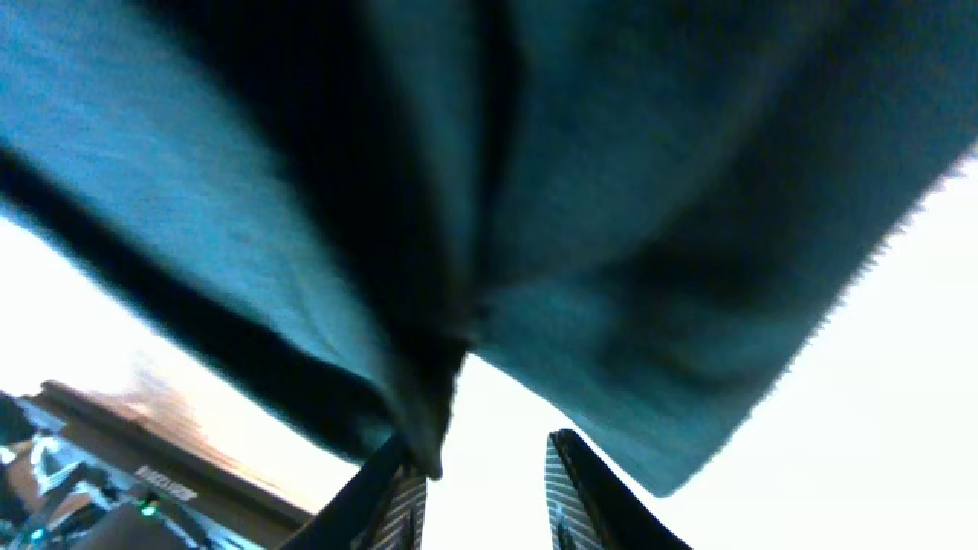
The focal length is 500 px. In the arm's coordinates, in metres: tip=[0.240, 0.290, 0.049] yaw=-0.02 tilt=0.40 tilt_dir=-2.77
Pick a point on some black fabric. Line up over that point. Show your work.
Black fabric: at (575, 188)
Spot straight below the gripper: (551, 311)
Error right in the picture ≈ 0.003 m
Error up in the picture ≈ 0.038 m
Picture right, in the arm's axes = (cos(yaw), sin(yaw)) = (cos(-0.02), sin(-0.02)) = (1.000, -0.020)
Picture up, in the arm's axes = (-sin(yaw), cos(yaw)) = (0.020, 1.000)
Move = error right × picture right + error up × picture up = 0.003 × (1.000, -0.020) + 0.038 × (0.020, 1.000) = (0.004, 0.038) m
Target = tip + move = (0.240, 0.290) + (0.004, 0.038) = (0.244, 0.328) m
Length of the move = √(0.004² + 0.038²) = 0.038 m
Lined up already (within 0.02 m)? 0.038 ≥ 0.02, so no
